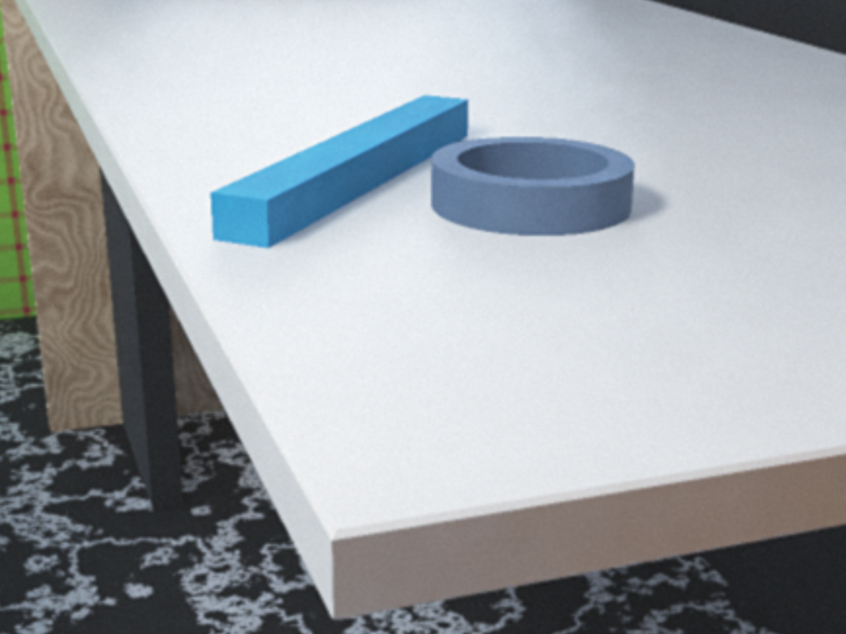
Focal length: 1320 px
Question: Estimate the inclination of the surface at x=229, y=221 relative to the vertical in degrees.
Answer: 0 degrees

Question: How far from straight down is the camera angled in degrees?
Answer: 69 degrees

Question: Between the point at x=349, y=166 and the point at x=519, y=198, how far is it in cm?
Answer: 9.7 centimetres

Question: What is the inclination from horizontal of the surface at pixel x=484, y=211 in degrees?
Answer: 90 degrees

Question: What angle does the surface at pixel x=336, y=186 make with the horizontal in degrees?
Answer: 90 degrees

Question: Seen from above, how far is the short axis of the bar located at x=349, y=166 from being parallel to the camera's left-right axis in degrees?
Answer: 23 degrees

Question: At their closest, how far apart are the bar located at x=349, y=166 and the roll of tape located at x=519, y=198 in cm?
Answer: 3.5 centimetres

